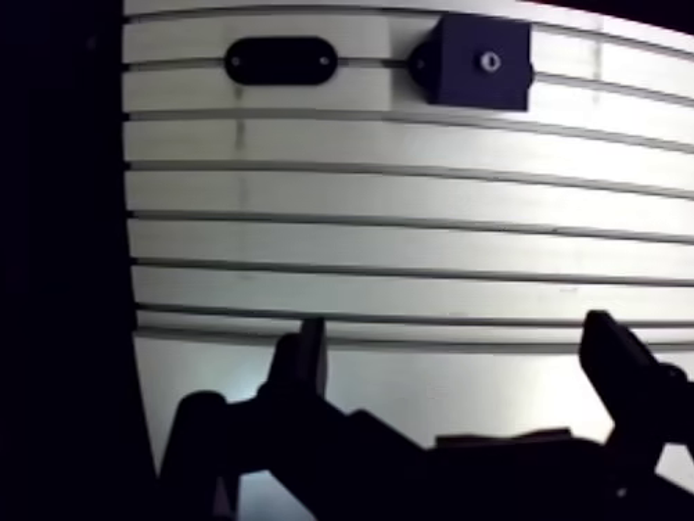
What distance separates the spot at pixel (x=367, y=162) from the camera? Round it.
~49 centimetres
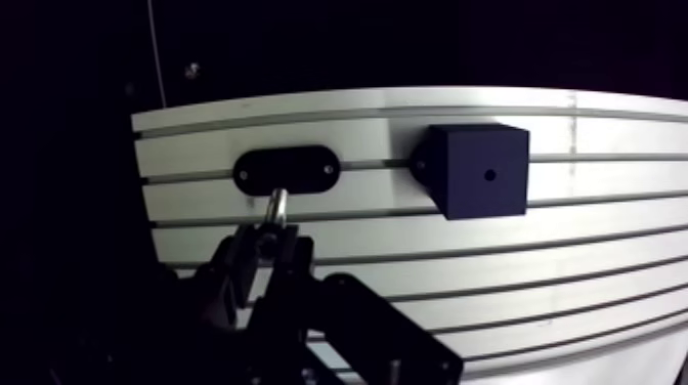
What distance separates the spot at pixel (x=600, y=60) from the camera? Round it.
~34 centimetres
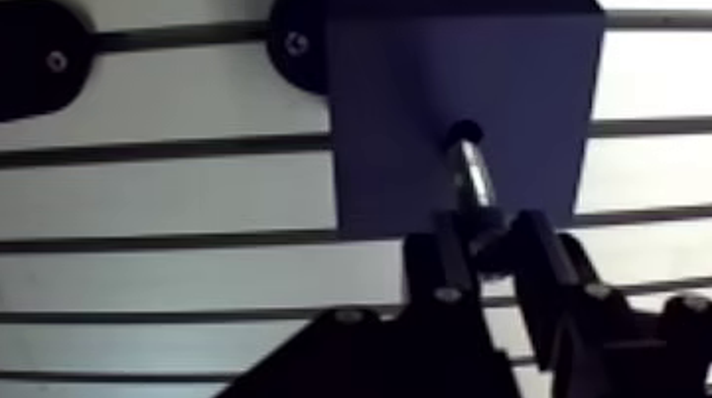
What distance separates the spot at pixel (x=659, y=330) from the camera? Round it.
~13 centimetres
